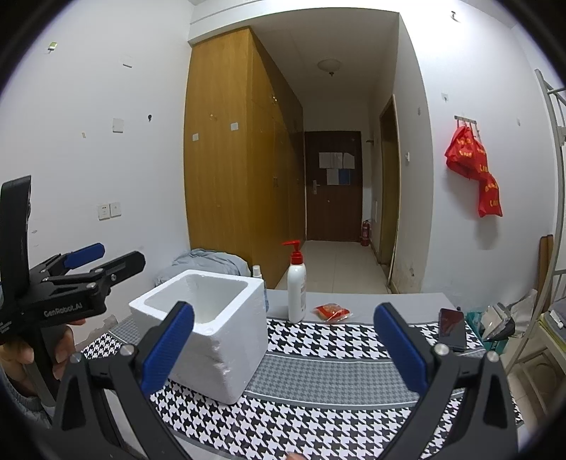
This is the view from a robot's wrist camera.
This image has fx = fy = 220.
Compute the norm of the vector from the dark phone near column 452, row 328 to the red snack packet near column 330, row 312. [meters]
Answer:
Approximately 0.325 m
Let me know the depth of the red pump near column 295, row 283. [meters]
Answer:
Approximately 0.481 m
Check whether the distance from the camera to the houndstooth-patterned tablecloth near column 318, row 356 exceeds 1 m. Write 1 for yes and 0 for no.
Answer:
0
